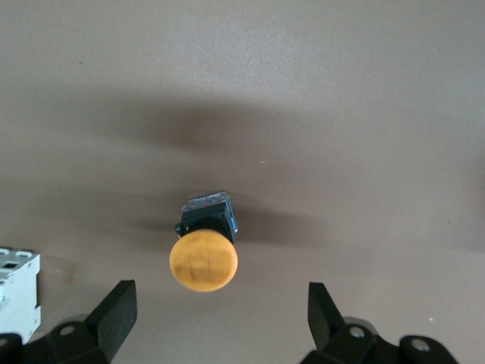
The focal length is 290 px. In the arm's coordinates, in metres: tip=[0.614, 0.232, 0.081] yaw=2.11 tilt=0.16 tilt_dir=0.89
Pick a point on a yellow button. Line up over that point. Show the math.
Yellow button: at (204, 255)
Where the gripper would land: (225, 282)
Error right in the picture ≈ -0.011 m
Error up in the picture ≈ 0.018 m
Picture right, in the arm's axes = (cos(yaw), sin(yaw)) = (cos(2.11), sin(2.11)) = (-0.513, 0.858)
Picture up, in the arm's axes = (-sin(yaw), cos(yaw)) = (-0.858, -0.513)
Move = error right × picture right + error up × picture up = -0.011 × (-0.513, 0.858) + 0.018 × (-0.858, -0.513) = (-0.010, -0.019) m
New position = tip + move = (0.614, 0.232) + (-0.010, -0.019) = (0.604, 0.213) m
Distance to move = √((-0.010)² + (-0.019)²) = 0.021 m
Already lined up (within 0.02 m)? 0.021 ≥ 0.02, so no
